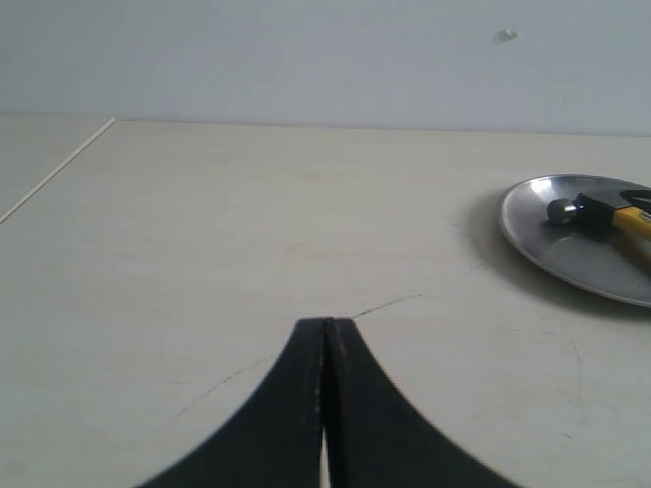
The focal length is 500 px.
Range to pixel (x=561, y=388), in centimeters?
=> 32.2 cm
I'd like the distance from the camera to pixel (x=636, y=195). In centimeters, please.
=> 48.2 cm
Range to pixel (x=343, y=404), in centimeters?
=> 8.0 cm
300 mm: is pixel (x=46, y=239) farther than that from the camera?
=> yes
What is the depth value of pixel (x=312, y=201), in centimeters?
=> 51.8 cm
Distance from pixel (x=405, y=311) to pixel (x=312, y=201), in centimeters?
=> 18.0 cm
